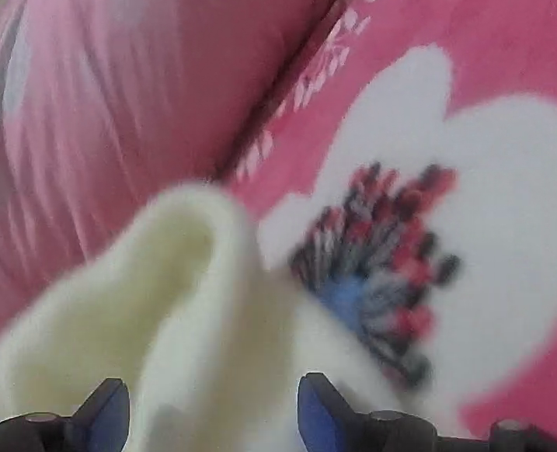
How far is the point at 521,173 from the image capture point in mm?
157

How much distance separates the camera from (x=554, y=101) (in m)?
0.158

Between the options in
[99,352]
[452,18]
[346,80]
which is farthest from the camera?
[346,80]

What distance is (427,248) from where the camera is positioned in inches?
7.02

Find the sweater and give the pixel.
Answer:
(173, 342)

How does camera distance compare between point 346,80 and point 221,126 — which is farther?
point 221,126

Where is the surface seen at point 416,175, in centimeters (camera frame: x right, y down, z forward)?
(5.0, -1.8, 20.6)

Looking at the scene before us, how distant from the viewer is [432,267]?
0.563 ft

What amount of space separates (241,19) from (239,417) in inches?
11.45

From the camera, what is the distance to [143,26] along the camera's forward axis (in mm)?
347

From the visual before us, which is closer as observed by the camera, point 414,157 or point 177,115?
point 414,157

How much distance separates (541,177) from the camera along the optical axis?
0.488ft

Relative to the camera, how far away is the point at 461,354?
0.142 m

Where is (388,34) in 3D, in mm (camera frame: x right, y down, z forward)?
(60, -102, 297)

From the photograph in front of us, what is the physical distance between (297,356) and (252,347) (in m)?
0.012

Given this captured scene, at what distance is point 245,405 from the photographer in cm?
14.1

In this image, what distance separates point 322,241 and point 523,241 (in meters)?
0.108

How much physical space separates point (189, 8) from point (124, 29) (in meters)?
0.043
